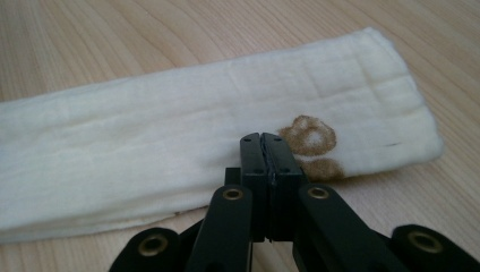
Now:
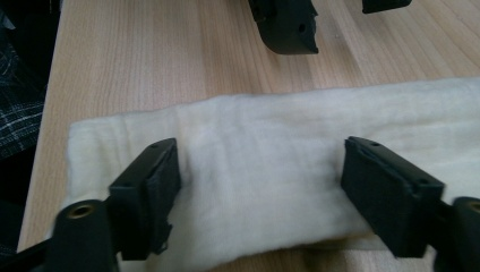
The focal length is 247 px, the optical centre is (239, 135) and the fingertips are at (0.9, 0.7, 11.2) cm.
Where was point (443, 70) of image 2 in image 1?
[133, 68]
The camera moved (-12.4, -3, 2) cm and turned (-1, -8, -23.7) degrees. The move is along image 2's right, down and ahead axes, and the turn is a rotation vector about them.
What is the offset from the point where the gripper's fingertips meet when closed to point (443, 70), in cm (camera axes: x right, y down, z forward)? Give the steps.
Same point in image 1: (133, 68)
Lens distortion: small
Without the rotation = (133, 68) rotated by (1, 8, 23.7) degrees = (205, 37)
Shift in x = 205 - 443 = -238 px
Pixels from centre = 205 - 239 = -34 px
Depth = (focal length * move right - pixels from centre * move ahead) / shift = (247 * (-12.4) - (-34) * 2) / (-238) = (-3062.8 - (-68)) / (-238) = -2994.8 / (-238) = 12.6 cm
Right of the camera = (x - centre x) * depth / focal length = (443 - 239) * 12.6 / 247 = 10.4 cm
Down from the camera = (y - centre y) * depth / focal length = (70 - 135) * 12.6 / 247 = -3.3 cm
From the fingertips = (right, down, depth) - fingertips = (10.4, -3.3, 12.6) - (0.9, 0.7, 11.2) = (9.5, -4.0, 1.4) cm
If I closed now, would that point be between the fingertips? no
